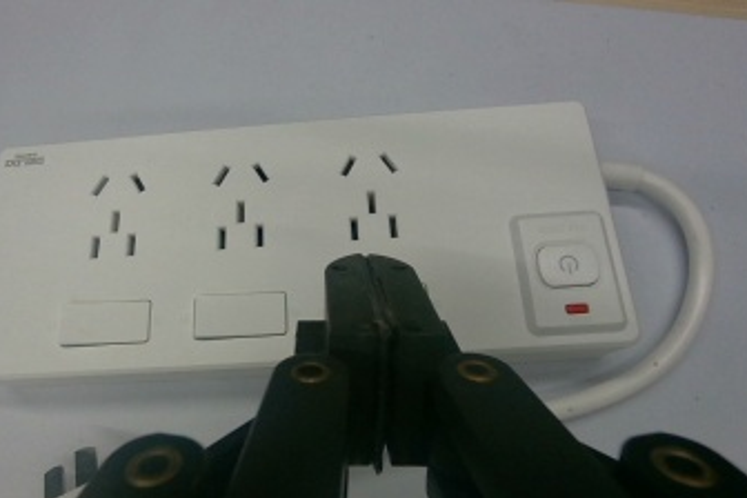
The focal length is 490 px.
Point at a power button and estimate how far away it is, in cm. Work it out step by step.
Location: (568, 265)
Opposite edges: (539, 266), (599, 266)
Size in pixels = 599 - 539 = 60 px
True size: about 1.8 cm
Depth = focal length * true size / size in pixels = 490 * 1.8 / 60 = 14.7 cm
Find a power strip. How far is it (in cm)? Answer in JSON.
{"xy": [165, 238], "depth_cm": 16.3}
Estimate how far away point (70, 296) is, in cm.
15.9
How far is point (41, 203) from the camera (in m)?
0.171
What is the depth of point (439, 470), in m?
0.072
